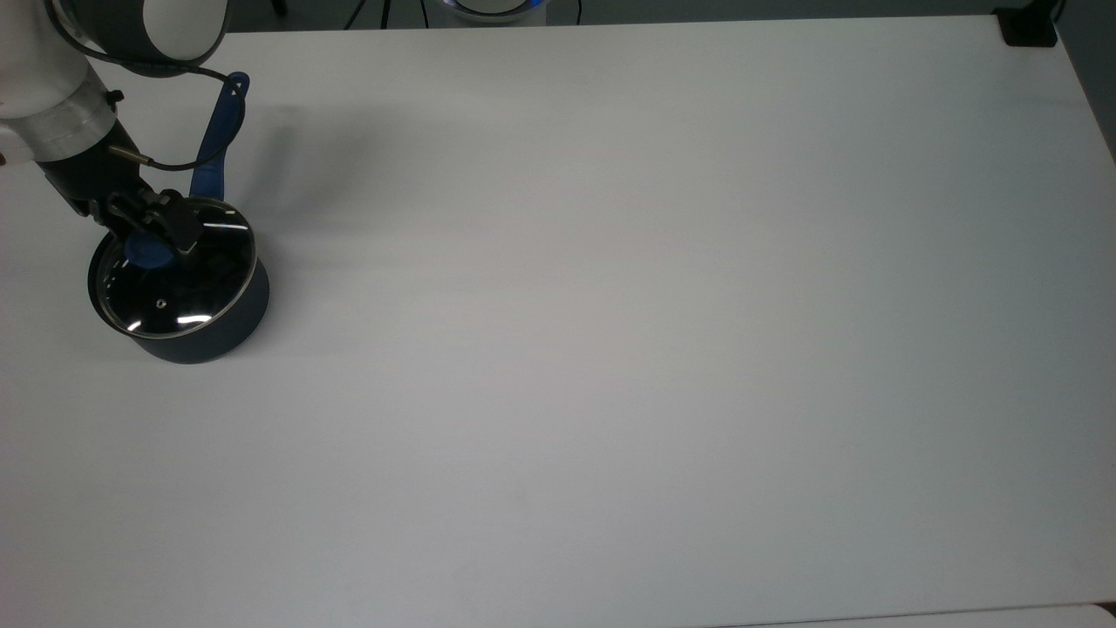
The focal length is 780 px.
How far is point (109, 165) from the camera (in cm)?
66.4
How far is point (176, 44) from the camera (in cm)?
55.7
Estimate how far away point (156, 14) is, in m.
0.54
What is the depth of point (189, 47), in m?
0.57
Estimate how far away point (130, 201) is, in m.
0.70
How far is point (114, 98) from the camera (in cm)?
64.8
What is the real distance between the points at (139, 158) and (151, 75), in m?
0.14
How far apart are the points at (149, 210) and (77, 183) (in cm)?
7.6
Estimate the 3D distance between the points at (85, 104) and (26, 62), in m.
0.05
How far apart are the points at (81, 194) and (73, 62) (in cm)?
12.0
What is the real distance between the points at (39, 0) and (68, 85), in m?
0.06
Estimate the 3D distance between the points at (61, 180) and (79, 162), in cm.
3.1
